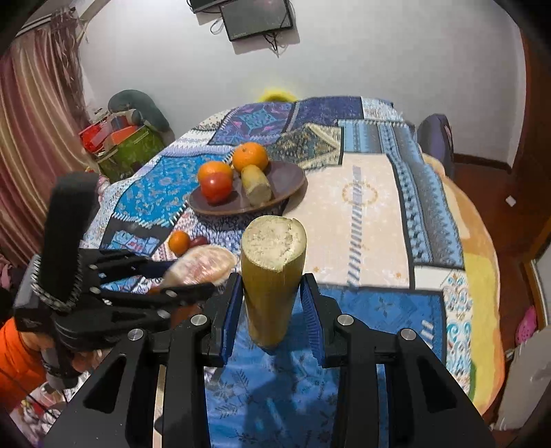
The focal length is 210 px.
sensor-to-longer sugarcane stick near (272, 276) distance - 98 mm
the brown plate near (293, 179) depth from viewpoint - 326 mm
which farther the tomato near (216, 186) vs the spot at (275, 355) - The tomato near (216, 186)
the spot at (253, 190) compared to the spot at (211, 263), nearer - The spot at (211, 263)
